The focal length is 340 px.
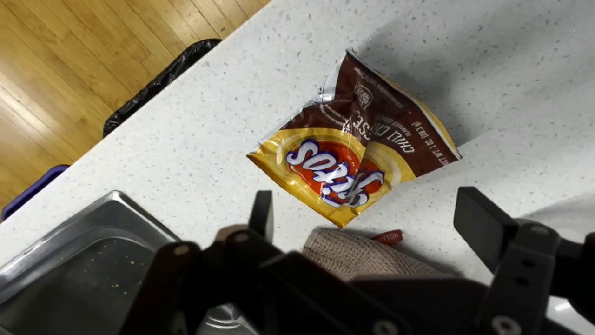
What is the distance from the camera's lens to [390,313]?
0.246 feet

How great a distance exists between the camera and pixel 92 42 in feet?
3.80

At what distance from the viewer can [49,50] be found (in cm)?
118.6

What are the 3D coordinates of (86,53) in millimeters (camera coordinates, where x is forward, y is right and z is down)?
(1183, -739, -397)

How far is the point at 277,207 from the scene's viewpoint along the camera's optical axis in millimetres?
330

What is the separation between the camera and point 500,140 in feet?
0.90

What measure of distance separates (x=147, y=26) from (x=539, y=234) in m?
1.26

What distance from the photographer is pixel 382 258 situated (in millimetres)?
318

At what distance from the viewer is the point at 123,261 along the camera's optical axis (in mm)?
399

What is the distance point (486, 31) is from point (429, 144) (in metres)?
0.08

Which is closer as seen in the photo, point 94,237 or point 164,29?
point 94,237

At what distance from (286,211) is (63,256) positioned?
0.909 ft

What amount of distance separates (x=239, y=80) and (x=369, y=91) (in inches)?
4.10

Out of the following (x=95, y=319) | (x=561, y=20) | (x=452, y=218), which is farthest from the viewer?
(x=95, y=319)

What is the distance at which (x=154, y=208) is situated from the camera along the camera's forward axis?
0.35 meters

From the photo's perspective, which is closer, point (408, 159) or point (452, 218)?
point (408, 159)

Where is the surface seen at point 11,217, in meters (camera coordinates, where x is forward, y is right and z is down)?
(0.384, -0.324, 0.056)

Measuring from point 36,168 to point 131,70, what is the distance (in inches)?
27.59

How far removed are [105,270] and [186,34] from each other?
91.7cm

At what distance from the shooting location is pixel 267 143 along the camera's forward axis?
9.98 inches

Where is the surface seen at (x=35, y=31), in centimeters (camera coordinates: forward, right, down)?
(115.5, -89.6, -46.1)

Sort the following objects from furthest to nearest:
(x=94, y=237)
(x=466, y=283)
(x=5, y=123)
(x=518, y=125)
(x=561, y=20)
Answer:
1. (x=5, y=123)
2. (x=94, y=237)
3. (x=518, y=125)
4. (x=561, y=20)
5. (x=466, y=283)

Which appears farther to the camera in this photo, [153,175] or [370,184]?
[153,175]
